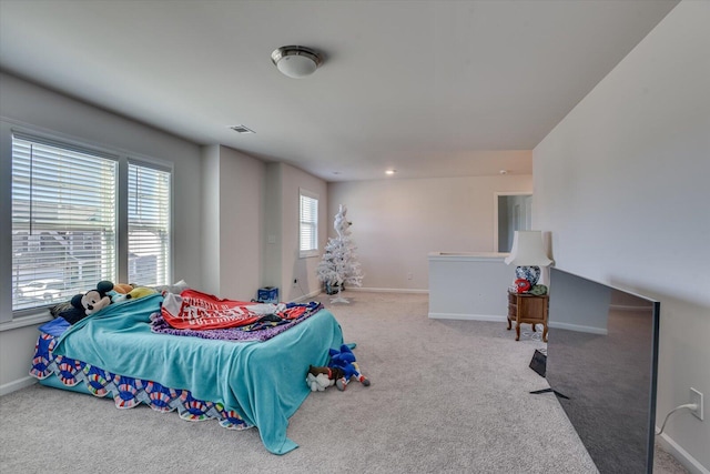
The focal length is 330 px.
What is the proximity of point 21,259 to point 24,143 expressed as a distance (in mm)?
903

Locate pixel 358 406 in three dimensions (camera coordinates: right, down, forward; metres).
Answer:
(0.03, 1.19, 2.34)

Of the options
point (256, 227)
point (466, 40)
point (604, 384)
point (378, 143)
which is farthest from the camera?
point (256, 227)

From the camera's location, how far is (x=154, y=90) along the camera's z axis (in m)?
2.73

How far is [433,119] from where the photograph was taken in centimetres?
341

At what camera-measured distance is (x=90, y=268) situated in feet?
10.1

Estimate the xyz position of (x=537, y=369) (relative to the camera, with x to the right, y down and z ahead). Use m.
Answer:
(1.61, 1.16, 2.93)

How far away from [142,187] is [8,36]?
5.83ft

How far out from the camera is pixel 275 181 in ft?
17.9

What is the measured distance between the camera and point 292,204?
5820 millimetres

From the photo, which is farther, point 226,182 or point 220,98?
point 226,182

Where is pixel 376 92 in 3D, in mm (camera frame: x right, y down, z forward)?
(180, -1203, 2779)

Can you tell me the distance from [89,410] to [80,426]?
229 millimetres

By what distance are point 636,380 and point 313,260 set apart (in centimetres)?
569

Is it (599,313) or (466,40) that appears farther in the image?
(466,40)

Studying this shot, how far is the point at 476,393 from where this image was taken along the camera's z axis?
8.29 ft

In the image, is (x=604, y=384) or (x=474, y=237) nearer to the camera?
(x=604, y=384)

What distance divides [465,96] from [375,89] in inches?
30.9

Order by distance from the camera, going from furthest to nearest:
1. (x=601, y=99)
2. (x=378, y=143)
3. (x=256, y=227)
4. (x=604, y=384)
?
(x=256, y=227)
(x=378, y=143)
(x=601, y=99)
(x=604, y=384)

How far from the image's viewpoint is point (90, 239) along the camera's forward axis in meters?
3.08

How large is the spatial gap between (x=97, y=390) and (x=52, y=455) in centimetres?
67

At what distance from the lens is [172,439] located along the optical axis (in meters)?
1.98

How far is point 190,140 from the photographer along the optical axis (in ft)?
13.8
